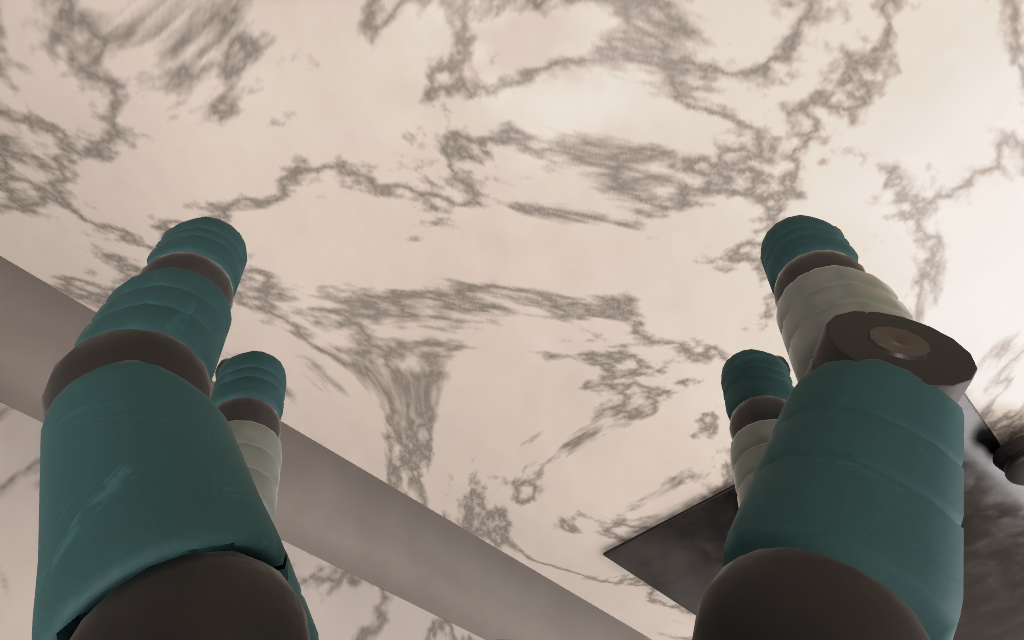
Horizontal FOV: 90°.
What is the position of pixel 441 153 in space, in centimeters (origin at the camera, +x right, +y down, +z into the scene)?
(-5.0, -11.7, 36.2)

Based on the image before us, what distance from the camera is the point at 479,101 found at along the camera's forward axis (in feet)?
1.125

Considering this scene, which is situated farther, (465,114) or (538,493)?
(538,493)

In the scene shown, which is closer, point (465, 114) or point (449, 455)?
point (465, 114)

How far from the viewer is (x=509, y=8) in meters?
0.313

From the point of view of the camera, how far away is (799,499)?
5.0cm

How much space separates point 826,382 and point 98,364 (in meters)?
0.094

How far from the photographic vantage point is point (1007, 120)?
34.4 cm

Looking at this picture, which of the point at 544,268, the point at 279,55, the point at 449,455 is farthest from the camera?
the point at 449,455

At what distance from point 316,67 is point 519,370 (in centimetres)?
28.3

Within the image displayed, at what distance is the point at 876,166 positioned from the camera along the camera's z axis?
0.362m

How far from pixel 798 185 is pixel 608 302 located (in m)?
0.161

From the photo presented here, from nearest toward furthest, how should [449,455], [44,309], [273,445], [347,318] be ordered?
1. [273,445]
2. [347,318]
3. [449,455]
4. [44,309]

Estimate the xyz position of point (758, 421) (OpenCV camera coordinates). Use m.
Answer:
(0.054, 0.022, 0.112)

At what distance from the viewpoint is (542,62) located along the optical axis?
0.329 meters

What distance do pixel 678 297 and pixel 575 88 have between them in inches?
7.30

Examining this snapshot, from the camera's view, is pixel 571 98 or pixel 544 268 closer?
pixel 571 98

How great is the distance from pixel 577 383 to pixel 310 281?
0.249 metres

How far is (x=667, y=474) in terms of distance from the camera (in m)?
0.543

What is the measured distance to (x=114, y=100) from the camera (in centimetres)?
34.6

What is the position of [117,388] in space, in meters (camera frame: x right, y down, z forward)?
(-0.047, 0.008, 0.061)

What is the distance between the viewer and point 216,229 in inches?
4.31

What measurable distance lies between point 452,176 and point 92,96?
245 mm
